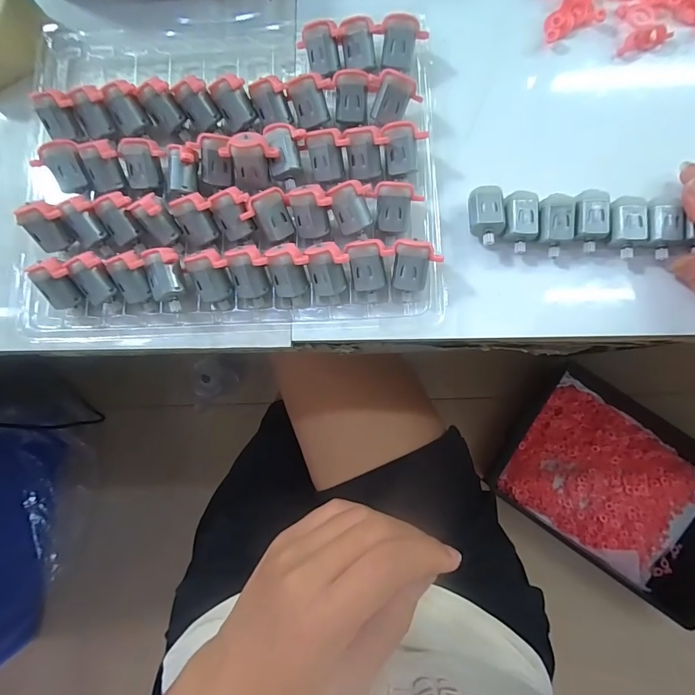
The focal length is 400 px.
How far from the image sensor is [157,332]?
0.243 meters

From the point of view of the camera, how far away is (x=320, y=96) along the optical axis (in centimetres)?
24.1

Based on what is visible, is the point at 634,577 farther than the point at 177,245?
Yes

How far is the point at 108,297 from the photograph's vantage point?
233 millimetres

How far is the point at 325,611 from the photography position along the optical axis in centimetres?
16.4

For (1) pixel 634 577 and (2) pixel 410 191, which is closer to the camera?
(2) pixel 410 191

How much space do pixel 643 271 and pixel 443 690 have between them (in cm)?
27.2

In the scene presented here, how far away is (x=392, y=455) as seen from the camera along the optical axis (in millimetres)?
368

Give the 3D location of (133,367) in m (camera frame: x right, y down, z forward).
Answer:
(-0.553, 0.050, 1.042)

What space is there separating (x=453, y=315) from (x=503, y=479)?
83.7 centimetres

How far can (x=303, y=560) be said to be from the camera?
0.613 ft

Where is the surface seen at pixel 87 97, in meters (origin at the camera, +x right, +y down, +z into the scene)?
(-0.156, -0.150, 0.241)

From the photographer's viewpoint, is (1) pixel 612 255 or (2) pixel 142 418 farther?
(2) pixel 142 418

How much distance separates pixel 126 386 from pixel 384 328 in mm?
1007

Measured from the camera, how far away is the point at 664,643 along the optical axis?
864 mm

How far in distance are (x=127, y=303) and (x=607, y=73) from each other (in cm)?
33.2

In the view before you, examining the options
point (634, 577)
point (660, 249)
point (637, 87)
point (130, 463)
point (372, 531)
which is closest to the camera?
point (372, 531)

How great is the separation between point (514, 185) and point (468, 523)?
0.334 metres

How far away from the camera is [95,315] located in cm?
24.1

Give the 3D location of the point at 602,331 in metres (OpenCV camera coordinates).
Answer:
(0.150, -0.010, 0.234)

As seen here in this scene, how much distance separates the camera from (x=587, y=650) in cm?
95.0

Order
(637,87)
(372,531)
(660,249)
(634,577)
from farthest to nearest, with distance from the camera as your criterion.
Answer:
(634,577), (637,87), (660,249), (372,531)

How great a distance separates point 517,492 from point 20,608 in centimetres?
116.5
